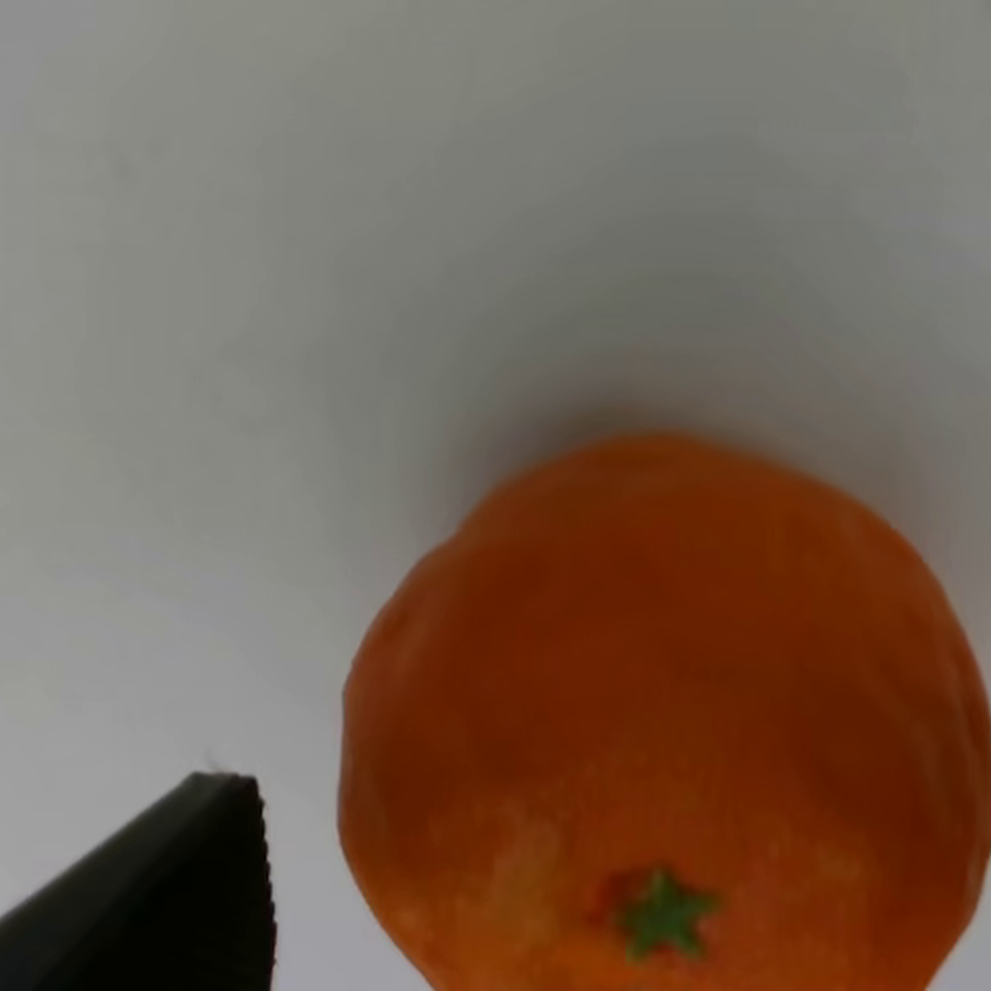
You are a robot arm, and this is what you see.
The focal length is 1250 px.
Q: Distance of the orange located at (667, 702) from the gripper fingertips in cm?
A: 1.0 cm
